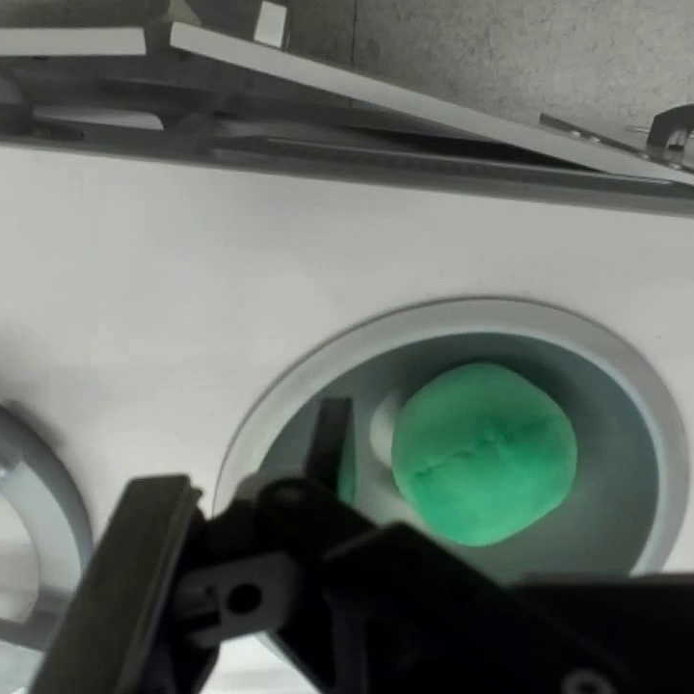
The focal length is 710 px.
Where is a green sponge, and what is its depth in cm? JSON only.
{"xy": [484, 454], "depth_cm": 20.9}
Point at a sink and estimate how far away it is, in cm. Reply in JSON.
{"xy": [481, 316], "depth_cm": 20.8}
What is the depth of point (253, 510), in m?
0.110
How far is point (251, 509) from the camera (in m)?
0.112
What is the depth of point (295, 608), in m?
0.116
